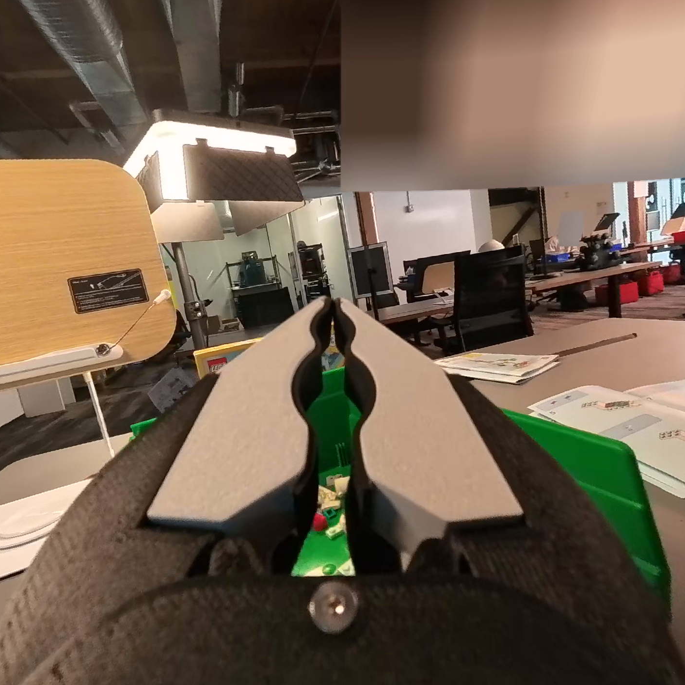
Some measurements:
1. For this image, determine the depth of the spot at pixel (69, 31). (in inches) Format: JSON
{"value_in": 94.5}
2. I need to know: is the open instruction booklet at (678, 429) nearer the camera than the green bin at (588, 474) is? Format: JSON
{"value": false}
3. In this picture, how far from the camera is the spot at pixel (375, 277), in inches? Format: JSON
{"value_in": 93.1}
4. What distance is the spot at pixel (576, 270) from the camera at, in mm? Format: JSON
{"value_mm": 3665}
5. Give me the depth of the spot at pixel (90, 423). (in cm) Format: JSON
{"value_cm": 378.8}
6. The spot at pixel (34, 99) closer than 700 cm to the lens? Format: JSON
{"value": true}
